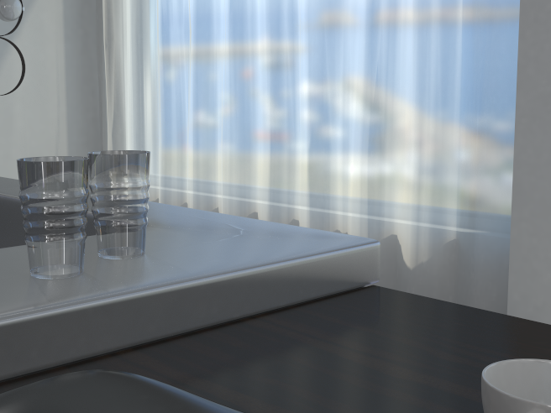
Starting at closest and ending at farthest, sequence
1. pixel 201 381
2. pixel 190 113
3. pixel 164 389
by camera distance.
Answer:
pixel 164 389 → pixel 201 381 → pixel 190 113

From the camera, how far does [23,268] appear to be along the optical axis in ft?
2.55

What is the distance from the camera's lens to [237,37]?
13.8 feet

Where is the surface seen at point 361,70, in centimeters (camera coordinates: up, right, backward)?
(65, 41, -358)

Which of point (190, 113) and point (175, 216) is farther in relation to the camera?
point (190, 113)

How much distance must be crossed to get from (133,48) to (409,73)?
2199 millimetres

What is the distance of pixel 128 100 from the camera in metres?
5.10

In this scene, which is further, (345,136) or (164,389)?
(345,136)

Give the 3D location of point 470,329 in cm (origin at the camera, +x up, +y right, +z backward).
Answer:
(-12, 20, -77)

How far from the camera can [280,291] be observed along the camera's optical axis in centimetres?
84

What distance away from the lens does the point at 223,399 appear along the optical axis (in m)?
0.58

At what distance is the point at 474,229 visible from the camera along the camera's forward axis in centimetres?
323

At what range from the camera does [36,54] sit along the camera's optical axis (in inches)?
200

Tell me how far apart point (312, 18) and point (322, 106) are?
0.45 metres

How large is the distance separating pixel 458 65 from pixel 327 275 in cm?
262

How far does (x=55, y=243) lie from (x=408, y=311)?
1.28 ft

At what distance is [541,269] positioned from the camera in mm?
3008

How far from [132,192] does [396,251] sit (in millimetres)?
2923

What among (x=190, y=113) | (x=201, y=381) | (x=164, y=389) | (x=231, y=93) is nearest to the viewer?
(x=164, y=389)

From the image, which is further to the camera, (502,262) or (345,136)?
(345,136)

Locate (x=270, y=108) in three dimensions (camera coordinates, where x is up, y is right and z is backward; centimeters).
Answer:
(53, -3, -404)

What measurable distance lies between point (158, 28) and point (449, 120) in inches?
84.5

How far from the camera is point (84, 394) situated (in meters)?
0.47
